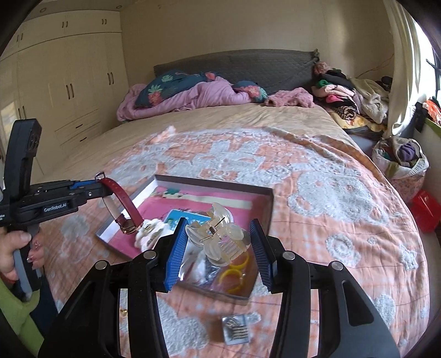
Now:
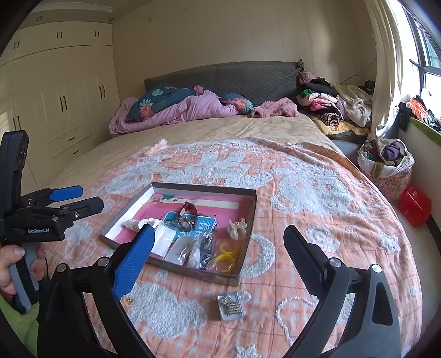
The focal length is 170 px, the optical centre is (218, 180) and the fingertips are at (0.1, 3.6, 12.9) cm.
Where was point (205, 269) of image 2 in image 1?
[210, 286]
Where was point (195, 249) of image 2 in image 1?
[199, 260]
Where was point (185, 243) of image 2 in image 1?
[188, 252]
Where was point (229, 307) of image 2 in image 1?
[235, 332]
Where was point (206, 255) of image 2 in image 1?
[212, 267]
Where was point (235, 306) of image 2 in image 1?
[242, 330]
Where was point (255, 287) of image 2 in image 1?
[266, 307]
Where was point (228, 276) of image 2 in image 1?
[236, 297]
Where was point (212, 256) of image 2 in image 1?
[219, 269]
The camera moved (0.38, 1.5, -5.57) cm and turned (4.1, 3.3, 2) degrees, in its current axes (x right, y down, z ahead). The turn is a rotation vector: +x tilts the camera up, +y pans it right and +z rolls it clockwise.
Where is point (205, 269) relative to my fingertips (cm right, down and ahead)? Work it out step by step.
Same point in image 1: (210, 286)
Lens distortion: too large to triangulate
Depth by eye ~ 24.3 cm
Right of the camera ~ -2.2 cm
Down from the camera ~ 14.1 cm
From the fingertips = (right, down, depth) - fingertips = (-2.2, 14.1, 24.3) - (0.1, 3.6, 12.9) = (-2.3, 10.5, 11.4) cm
Between the fingers? no
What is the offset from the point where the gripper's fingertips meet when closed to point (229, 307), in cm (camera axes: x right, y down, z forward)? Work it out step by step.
Same point in image 1: (235, 332)
Lens distortion: too large to triangulate
Depth by eye ~ 18.6 cm
Right of the camera ~ 1.5 cm
Down from the camera ~ 17.6 cm
From the fingertips = (right, down, depth) - fingertips = (1.5, 17.6, 18.6) - (0.1, 3.6, 12.9) = (1.4, 14.0, 5.7) cm
Between the fingers? no
